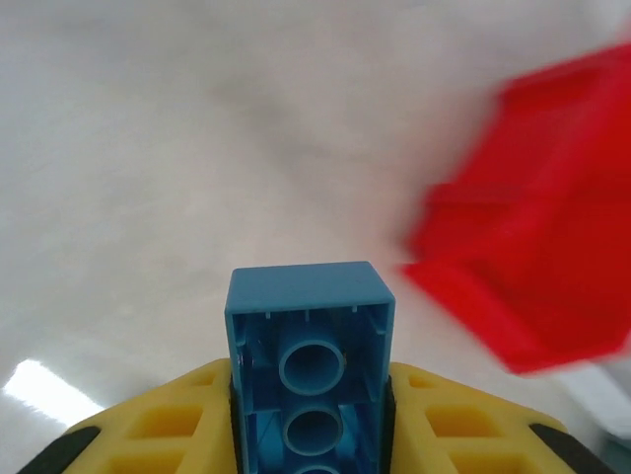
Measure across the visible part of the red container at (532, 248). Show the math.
Physical span ≈ 18.4 cm
Edge pixels: (516, 79), (516, 372)
Apparent span = 372 - 79 = 293 px
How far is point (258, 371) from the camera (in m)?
0.082
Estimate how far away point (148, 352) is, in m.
0.193
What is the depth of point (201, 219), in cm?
19.7
